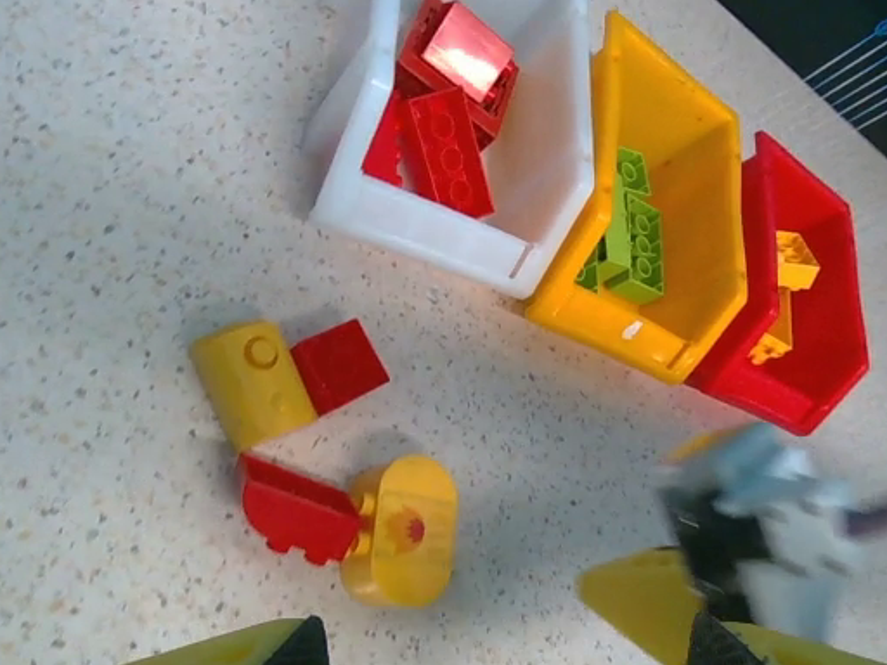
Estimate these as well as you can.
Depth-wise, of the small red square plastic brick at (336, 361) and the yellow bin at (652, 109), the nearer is the small red square plastic brick.
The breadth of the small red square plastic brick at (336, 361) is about 0.034 m.
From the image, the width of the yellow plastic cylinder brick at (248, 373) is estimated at 0.035 m.
